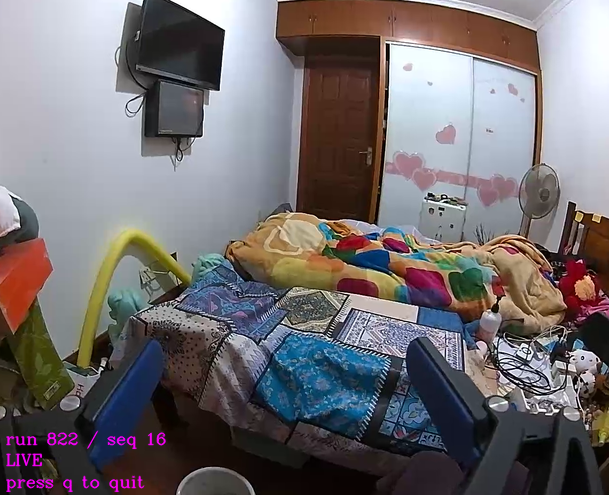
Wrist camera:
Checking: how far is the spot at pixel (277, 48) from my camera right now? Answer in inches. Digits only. 98.9
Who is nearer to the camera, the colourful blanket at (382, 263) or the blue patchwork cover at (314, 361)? blue patchwork cover
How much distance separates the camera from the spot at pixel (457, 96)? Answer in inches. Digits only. 86.3
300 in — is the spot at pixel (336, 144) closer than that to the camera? yes
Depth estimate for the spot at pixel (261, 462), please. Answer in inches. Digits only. 30.9
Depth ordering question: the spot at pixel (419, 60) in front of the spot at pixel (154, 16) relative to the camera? no
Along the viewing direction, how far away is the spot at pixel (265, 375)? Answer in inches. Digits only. 24.0
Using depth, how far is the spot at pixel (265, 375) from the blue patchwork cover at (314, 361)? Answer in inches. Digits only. 4.5
